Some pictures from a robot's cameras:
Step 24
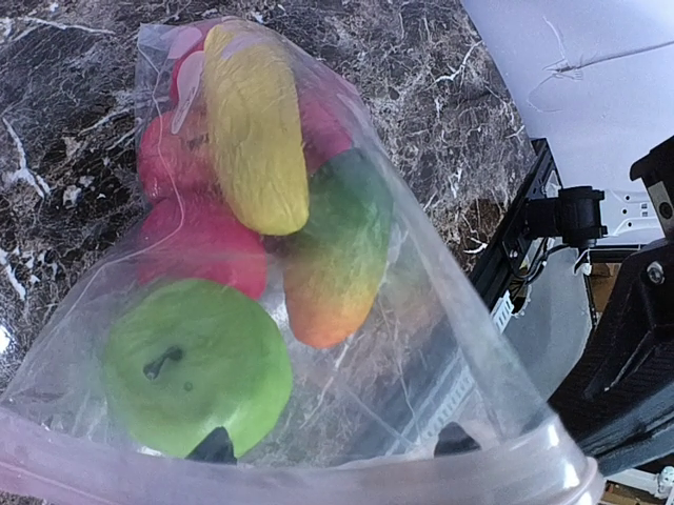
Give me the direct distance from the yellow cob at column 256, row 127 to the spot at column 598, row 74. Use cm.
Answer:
62.6cm
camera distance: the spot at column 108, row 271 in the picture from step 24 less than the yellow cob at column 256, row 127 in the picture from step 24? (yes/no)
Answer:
no
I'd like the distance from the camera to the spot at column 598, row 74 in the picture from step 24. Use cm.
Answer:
44.7cm
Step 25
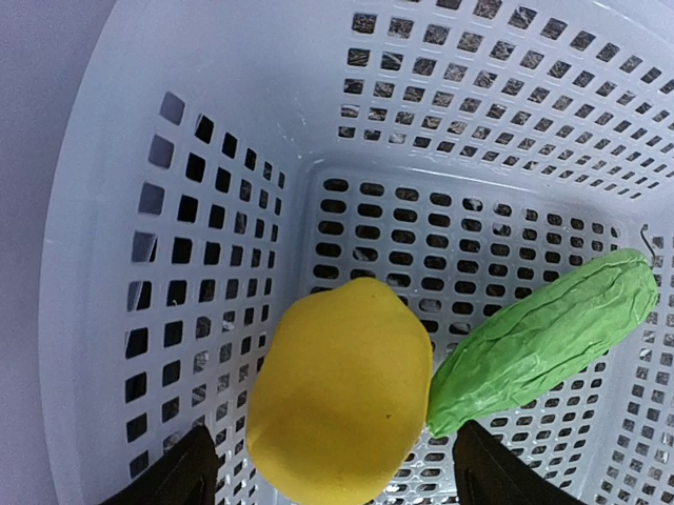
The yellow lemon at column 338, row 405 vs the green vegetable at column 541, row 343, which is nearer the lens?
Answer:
the yellow lemon
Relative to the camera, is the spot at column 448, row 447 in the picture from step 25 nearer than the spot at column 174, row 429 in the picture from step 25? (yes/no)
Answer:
no
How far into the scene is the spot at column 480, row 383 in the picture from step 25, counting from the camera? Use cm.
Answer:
11.6cm
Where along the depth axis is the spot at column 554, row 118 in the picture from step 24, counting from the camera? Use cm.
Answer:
57.1cm
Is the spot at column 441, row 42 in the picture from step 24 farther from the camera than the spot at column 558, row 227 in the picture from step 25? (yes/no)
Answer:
yes
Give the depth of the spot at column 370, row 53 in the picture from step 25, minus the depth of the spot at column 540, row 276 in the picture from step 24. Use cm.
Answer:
-47.1cm
